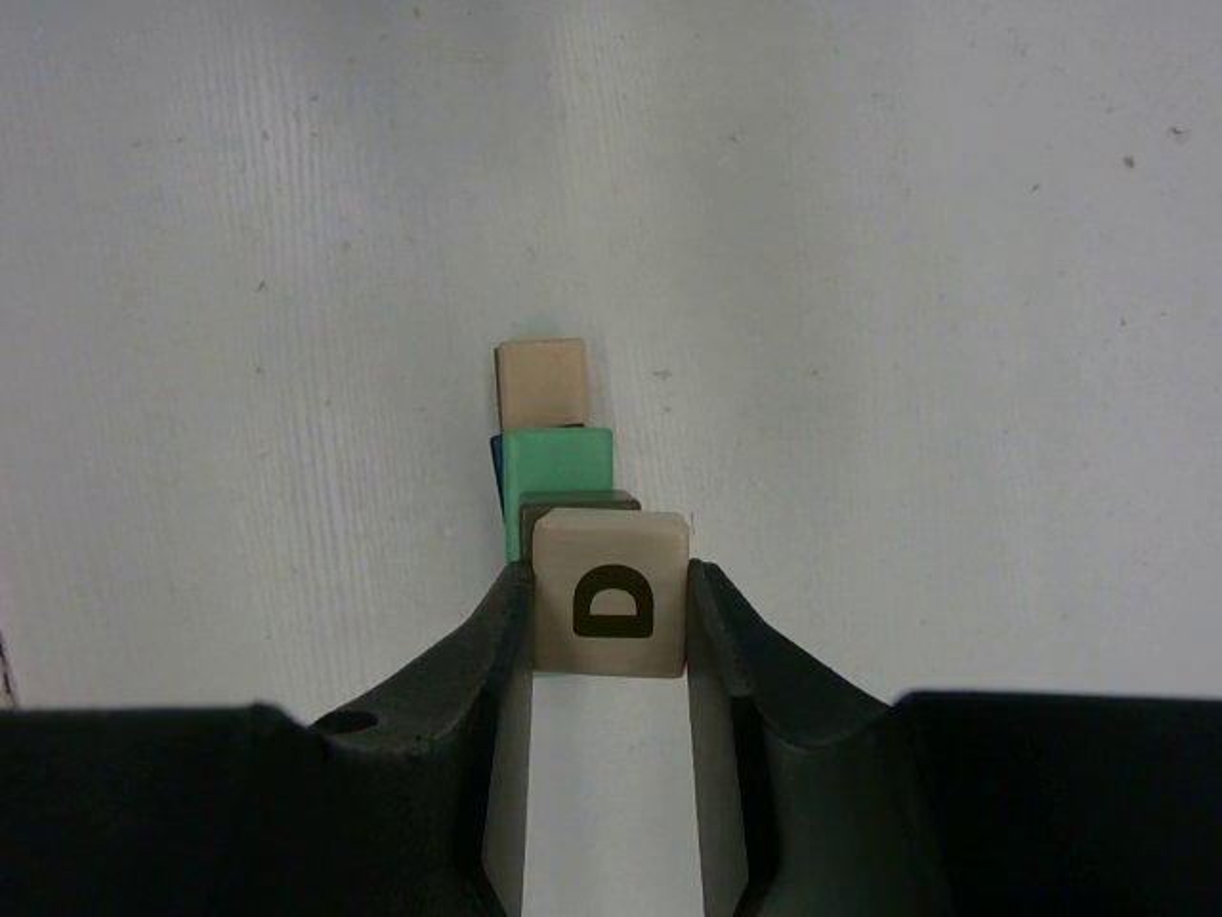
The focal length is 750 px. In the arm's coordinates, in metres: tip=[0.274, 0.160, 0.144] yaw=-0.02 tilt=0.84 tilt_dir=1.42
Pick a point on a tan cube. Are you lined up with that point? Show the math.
Tan cube: at (608, 564)
Going straight down, the gripper lands at: (619, 560)
Gap right in the image: about -0.004 m
Gap up in the image: about 0.001 m
Image right, in the arm's axes = (cos(yaw), sin(yaw)) = (cos(-0.02), sin(-0.02)) = (1.000, -0.020)
Image up, in the arm's axes = (-sin(yaw), cos(yaw)) = (0.020, 1.000)
Move = gap right * image right + gap up * image up = -0.004 * (1.000, -0.020) + 0.001 * (0.020, 1.000) = (-0.004, 0.001) m
Target = tip + move = (0.274, 0.160) + (-0.004, 0.001) = (0.270, 0.161) m
Distance to move = sqrt((-0.004)^2 + 0.001^2) = 0.004 m
Lined up (within 0.02 m)? 0.004 < 0.02, so yes
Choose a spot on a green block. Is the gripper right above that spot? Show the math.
Green block: at (562, 457)
Going straight down, the gripper lands at: (619, 560)
Gap right in the image: about -0.008 m
Gap up in the image: about 0.019 m
Image right, in the arm's axes = (cos(yaw), sin(yaw)) = (cos(-0.02), sin(-0.02)) = (1.000, -0.020)
Image up, in the arm's axes = (-sin(yaw), cos(yaw)) = (0.020, 1.000)
Move = gap right * image right + gap up * image up = -0.008 * (1.000, -0.020) + 0.019 * (0.020, 1.000) = (-0.008, 0.019) m
Target = tip + move = (0.274, 0.160) + (-0.008, 0.019) = (0.266, 0.179) m
Distance to move = sqrt((-0.008)^2 + 0.019^2) = 0.021 m
Lined up (within 0.02 m)? 0.021 >= 0.02, so no
